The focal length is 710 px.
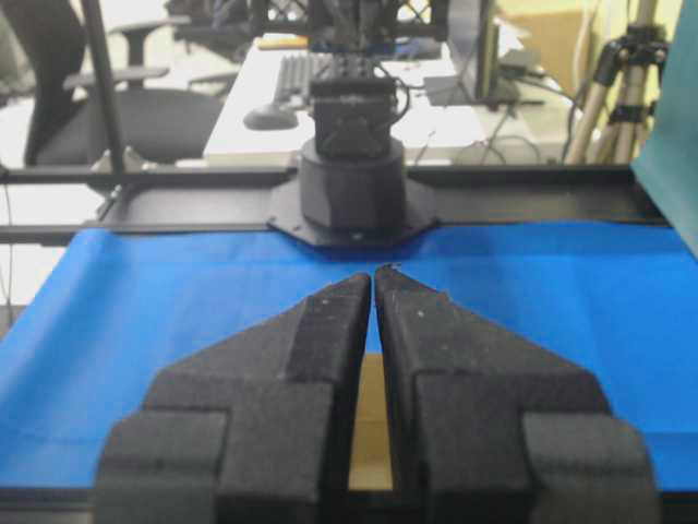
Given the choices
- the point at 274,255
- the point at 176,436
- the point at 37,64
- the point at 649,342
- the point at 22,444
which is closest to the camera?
the point at 176,436

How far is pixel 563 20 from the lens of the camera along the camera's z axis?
218.6 cm

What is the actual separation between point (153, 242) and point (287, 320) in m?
0.682

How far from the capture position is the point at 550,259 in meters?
0.712

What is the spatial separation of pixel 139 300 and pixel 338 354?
59.4cm

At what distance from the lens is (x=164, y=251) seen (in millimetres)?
750

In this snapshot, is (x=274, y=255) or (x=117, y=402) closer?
(x=117, y=402)

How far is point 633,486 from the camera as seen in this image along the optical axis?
7.8 centimetres

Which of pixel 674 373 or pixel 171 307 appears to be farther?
pixel 171 307

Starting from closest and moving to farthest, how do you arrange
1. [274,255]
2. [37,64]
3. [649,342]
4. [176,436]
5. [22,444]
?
[176,436] < [22,444] < [649,342] < [274,255] < [37,64]

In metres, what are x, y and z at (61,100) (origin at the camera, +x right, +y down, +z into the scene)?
(-0.717, -0.432, 1.795)

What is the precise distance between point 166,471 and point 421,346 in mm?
43

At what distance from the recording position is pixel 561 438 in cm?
7.9

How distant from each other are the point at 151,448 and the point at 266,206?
0.776 m

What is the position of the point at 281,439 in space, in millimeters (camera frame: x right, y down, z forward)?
(-7, 20, 84)

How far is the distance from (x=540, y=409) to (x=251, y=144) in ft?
3.960

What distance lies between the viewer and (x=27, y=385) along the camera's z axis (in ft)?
1.843

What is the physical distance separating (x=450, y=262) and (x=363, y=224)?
0.106 metres

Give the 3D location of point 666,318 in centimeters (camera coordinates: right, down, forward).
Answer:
(28.3, 4.1, 62.3)

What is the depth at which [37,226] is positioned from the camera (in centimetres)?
80.7

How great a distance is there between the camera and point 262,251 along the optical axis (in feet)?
2.455

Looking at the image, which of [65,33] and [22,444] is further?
[65,33]

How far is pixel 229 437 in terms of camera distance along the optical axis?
80mm
